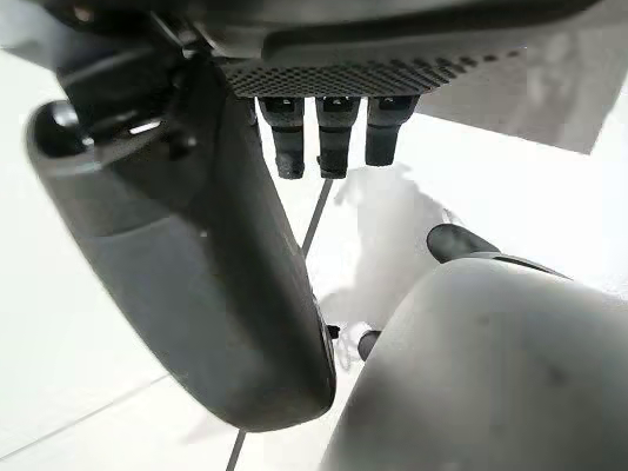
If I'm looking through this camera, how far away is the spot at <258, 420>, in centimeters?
The camera is 8.5 centimeters from the spot at <258, 420>.
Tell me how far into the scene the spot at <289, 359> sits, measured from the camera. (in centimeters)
Roughly 7.9 centimeters from the viewpoint.
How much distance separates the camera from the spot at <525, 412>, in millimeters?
Somewhere near 76 millimeters.
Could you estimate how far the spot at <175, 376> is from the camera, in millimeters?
It's roughly 75 millimeters from the lens.
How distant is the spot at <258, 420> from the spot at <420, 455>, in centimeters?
Roughly 3.7 centimeters.
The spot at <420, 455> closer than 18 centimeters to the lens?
yes
